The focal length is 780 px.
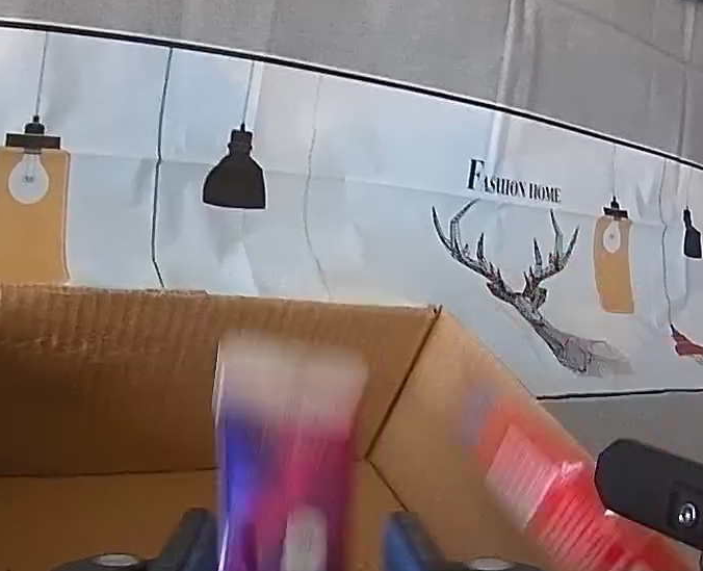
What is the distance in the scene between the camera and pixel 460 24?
68.4 cm

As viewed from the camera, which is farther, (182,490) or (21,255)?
(21,255)

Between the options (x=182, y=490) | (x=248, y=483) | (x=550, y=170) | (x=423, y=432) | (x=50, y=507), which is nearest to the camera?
(x=248, y=483)

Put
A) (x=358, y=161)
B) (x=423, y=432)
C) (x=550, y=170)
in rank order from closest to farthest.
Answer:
(x=423, y=432) → (x=358, y=161) → (x=550, y=170)

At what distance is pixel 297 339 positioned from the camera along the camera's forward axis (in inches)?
14.13

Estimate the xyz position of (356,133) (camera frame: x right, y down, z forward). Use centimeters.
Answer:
(0.5, -13.1, 65.9)

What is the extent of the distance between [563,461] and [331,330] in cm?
12.4

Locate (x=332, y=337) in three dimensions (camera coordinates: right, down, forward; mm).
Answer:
(-9, 25, 369)

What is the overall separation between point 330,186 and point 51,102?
24.7 cm

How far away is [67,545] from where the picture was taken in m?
0.306

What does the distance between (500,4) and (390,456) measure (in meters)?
0.478

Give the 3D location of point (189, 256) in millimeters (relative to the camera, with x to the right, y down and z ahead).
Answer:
(-124, -23, 586)

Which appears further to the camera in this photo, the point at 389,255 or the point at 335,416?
the point at 389,255

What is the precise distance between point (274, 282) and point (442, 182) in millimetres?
208

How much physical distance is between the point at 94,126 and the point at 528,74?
1.403 ft

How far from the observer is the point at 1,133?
1.645ft

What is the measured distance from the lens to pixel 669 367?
0.774 metres

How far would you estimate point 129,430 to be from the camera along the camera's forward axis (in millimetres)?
342

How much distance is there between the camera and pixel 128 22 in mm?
528

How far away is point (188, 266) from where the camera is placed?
22.98 inches

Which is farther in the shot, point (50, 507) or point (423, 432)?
point (423, 432)

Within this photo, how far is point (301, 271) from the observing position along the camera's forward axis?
620mm

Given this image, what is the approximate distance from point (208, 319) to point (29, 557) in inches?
5.10
